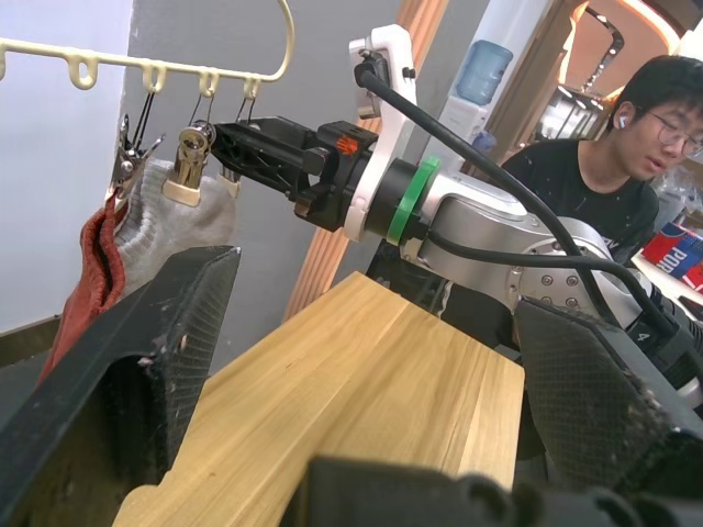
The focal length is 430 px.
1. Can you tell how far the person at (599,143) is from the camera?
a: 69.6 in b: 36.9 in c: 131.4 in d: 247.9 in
b
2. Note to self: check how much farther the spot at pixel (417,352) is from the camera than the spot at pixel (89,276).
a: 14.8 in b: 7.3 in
a
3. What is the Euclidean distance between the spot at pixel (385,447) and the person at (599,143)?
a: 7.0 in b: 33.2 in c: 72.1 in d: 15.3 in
b
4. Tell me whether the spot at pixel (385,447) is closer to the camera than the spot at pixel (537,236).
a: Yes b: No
b
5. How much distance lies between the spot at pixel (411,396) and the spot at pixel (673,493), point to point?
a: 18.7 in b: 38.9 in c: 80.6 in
a
